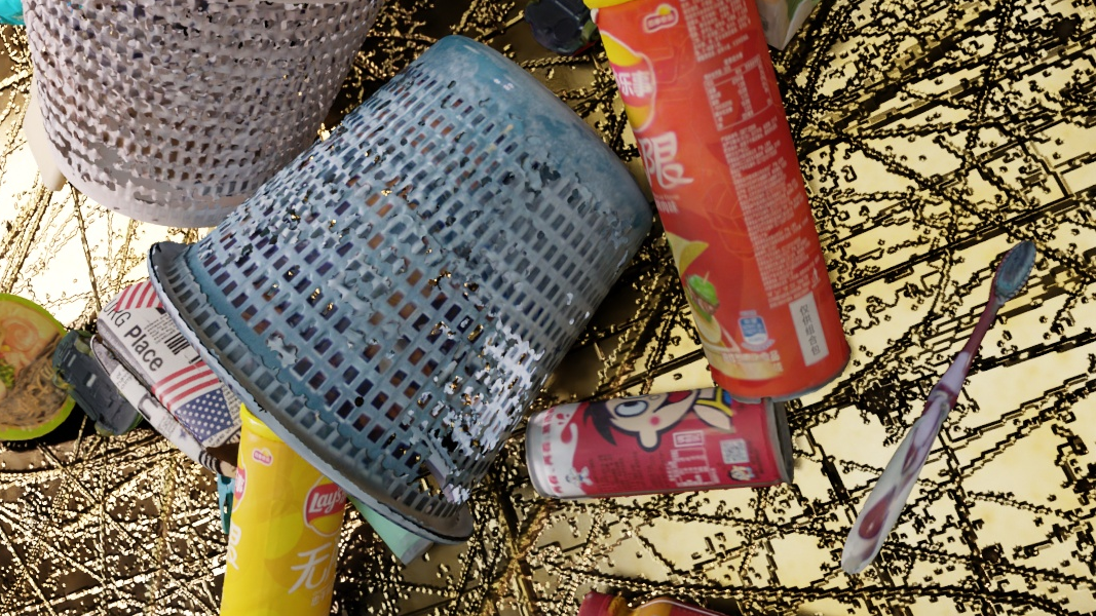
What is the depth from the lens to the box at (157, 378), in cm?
63.6
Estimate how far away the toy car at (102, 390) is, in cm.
69.6
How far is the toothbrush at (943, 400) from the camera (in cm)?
46.5
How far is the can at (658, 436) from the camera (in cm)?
50.7
